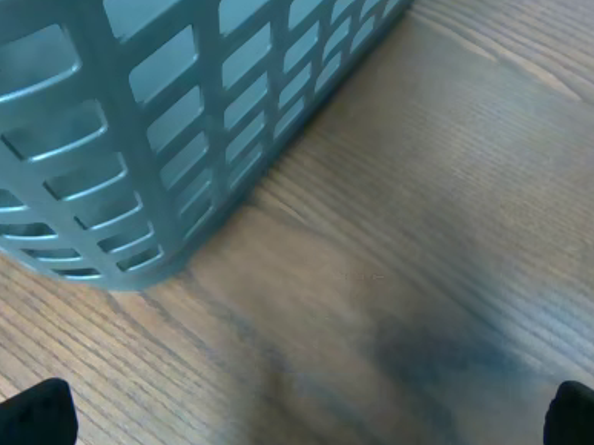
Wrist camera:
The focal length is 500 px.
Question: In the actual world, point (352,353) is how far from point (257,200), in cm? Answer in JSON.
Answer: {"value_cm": 9.7}

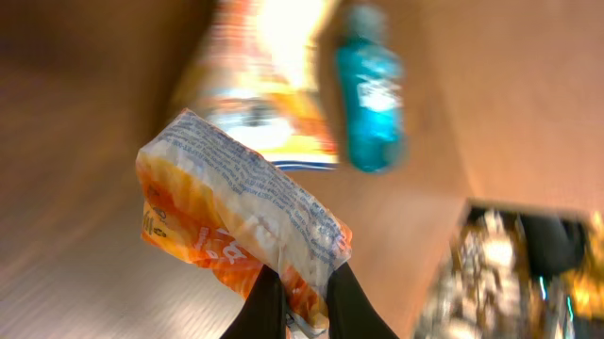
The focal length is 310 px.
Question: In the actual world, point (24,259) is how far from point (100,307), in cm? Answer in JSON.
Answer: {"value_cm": 5.3}

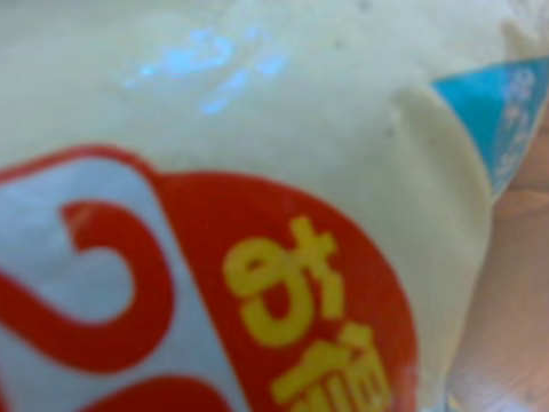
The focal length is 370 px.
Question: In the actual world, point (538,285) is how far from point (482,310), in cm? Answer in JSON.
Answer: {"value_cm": 8.4}

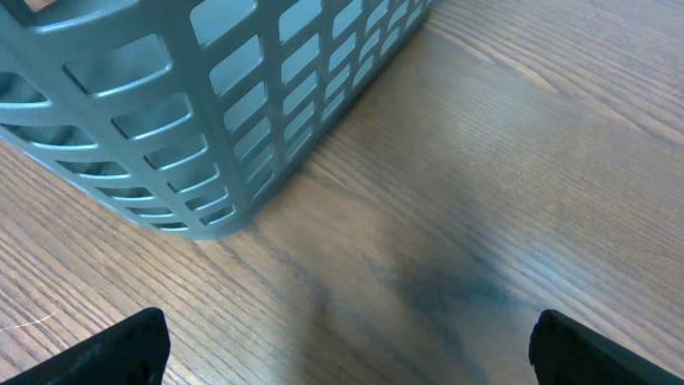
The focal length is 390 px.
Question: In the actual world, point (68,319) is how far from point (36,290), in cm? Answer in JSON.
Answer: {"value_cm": 2.9}

